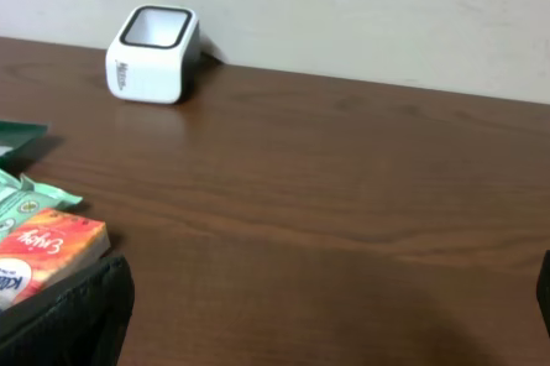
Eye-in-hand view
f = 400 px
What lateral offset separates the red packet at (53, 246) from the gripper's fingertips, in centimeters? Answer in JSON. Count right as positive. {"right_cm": -17.8}
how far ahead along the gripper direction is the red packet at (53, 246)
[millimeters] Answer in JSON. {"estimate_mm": 131}
